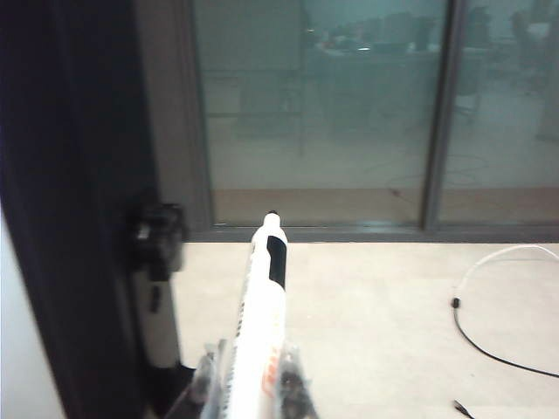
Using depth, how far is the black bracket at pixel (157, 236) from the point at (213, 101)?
1.70 m
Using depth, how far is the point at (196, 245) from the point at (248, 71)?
0.83 m
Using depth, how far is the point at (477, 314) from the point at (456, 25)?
1.09 m
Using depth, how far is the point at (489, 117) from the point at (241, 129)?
1.06 m
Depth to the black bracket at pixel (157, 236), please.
0.11 m
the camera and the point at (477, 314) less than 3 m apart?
yes
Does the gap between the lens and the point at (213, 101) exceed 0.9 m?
yes
